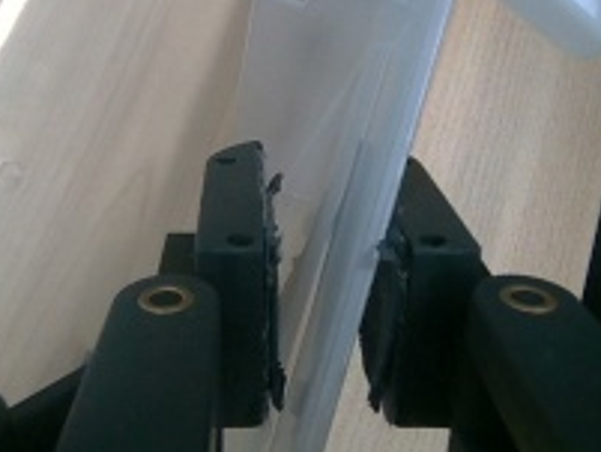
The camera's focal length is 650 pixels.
Input: Which lies at the greater depth: the point at x=357, y=115 or the point at x=10, y=10?
Output: The point at x=10, y=10
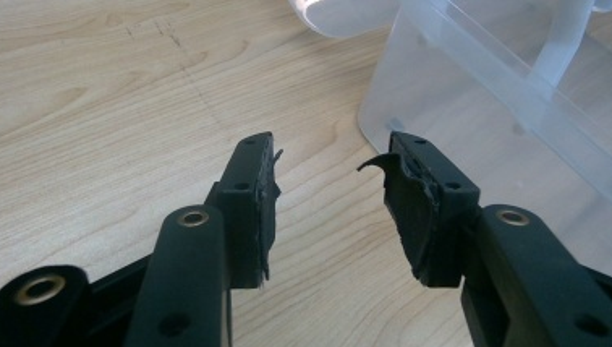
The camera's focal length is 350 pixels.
Input: Which lies at the greater depth: the point at x=331, y=329 or the point at x=170, y=51?
Output: The point at x=170, y=51
